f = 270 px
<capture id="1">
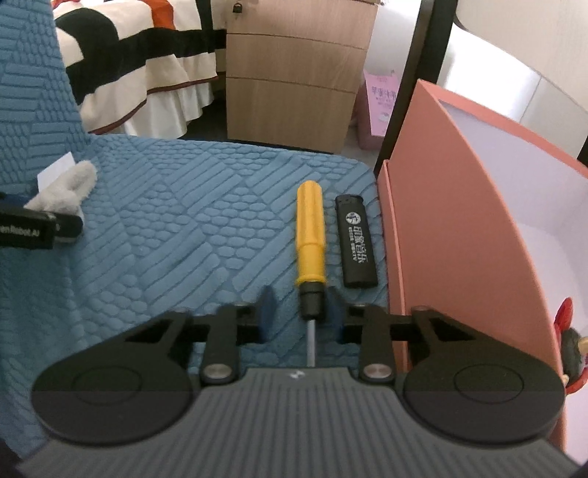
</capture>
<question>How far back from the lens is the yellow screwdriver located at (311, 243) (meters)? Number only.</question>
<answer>0.18</answer>
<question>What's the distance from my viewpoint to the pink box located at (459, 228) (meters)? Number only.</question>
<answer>0.11</answer>
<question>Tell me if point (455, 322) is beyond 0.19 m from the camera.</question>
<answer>No.</answer>
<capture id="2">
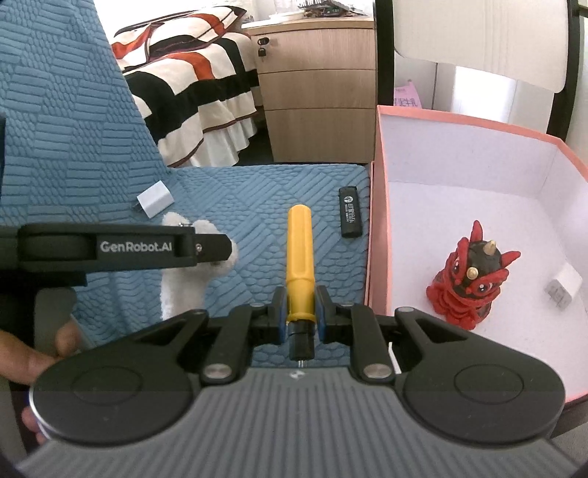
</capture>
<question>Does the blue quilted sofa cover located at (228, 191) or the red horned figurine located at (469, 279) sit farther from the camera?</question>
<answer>blue quilted sofa cover</answer>
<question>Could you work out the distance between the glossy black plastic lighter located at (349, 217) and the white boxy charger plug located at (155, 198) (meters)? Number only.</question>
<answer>0.29</answer>
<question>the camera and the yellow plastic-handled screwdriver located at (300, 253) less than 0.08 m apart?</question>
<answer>No.</answer>
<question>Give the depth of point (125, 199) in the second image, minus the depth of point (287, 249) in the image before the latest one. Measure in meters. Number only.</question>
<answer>0.17</answer>
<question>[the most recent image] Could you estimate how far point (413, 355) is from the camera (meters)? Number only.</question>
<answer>0.07</answer>
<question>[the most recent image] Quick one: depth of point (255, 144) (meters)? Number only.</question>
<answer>1.10</answer>
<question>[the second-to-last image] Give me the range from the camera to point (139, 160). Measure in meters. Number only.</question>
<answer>0.25</answer>
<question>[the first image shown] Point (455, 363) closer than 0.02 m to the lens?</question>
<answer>No.</answer>
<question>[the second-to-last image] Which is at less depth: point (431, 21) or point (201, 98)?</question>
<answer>point (431, 21)</answer>
